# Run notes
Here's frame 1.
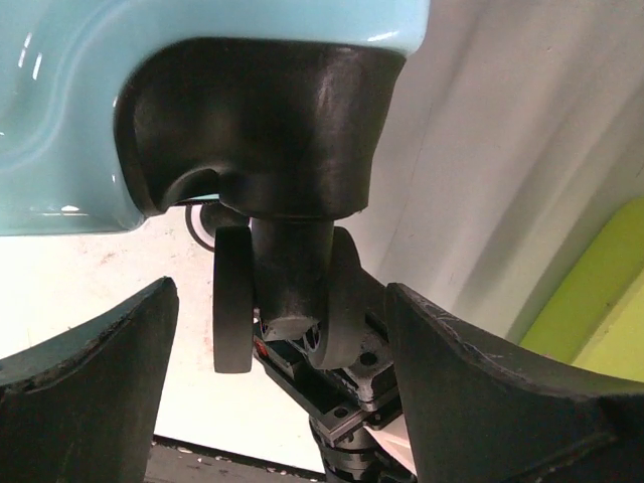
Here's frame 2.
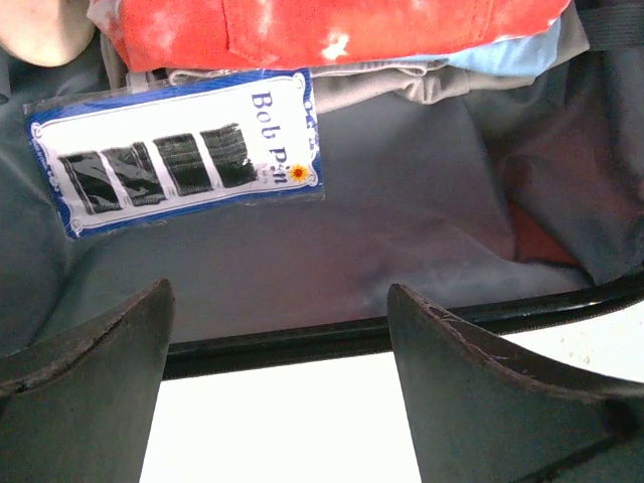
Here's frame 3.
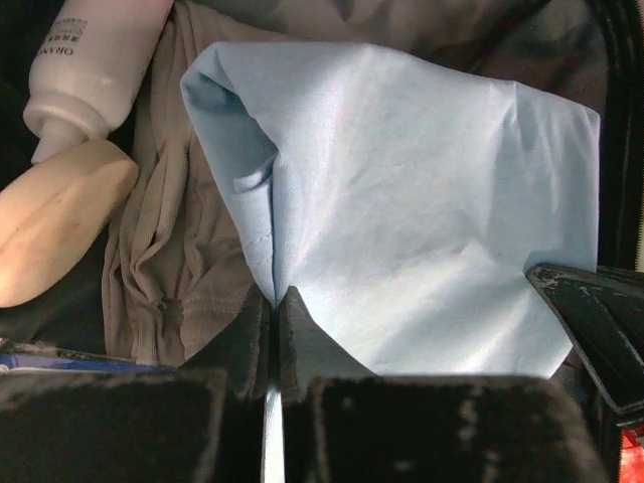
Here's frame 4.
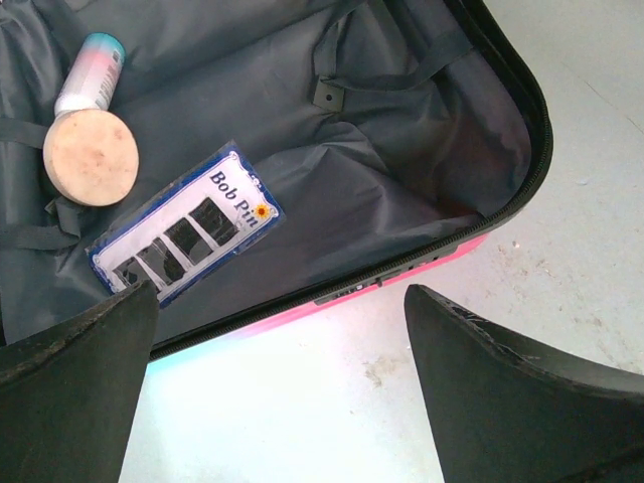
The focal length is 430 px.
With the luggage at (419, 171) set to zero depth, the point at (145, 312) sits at -24 centimetres.
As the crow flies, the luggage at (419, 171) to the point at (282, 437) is 25 centimetres.
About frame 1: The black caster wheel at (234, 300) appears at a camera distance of 14 centimetres.
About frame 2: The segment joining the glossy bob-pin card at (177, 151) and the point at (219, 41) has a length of 7 centimetres.
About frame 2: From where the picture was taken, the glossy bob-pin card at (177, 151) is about 25 centimetres away.
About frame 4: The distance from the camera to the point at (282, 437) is 34 centimetres.
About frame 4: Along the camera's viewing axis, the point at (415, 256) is 25 centimetres out.
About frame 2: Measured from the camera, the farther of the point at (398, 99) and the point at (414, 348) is the point at (398, 99).
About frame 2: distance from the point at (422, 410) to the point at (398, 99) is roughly 21 centimetres
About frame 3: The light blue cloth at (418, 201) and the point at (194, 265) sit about 13 centimetres from each other.
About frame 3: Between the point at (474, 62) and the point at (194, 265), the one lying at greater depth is the point at (474, 62).
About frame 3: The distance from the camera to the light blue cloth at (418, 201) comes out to 22 centimetres.
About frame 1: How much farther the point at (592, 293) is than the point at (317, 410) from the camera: 16 centimetres.
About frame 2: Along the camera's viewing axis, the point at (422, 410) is 12 centimetres out.
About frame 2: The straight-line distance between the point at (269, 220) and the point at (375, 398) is 15 centimetres.
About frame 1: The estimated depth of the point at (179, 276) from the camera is 34 centimetres.
